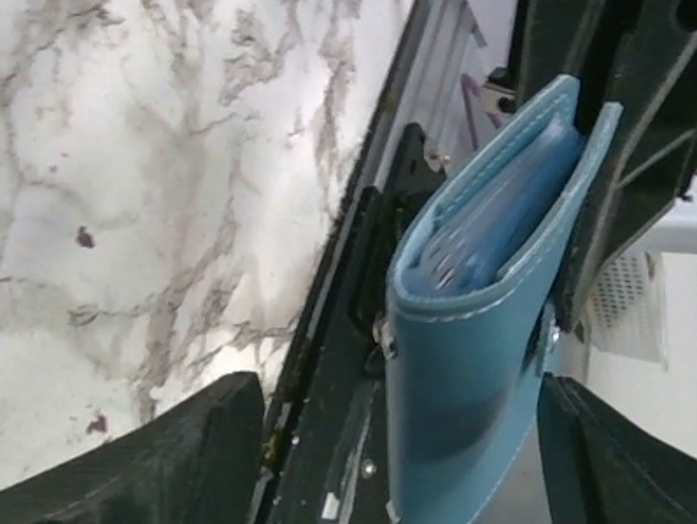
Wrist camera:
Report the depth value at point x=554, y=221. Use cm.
12.4 cm

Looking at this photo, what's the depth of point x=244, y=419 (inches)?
5.5 in

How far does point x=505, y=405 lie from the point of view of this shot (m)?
0.144 m

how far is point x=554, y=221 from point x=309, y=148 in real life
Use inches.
13.6 in

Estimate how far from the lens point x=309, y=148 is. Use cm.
45.6 cm

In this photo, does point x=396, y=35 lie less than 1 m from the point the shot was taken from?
yep

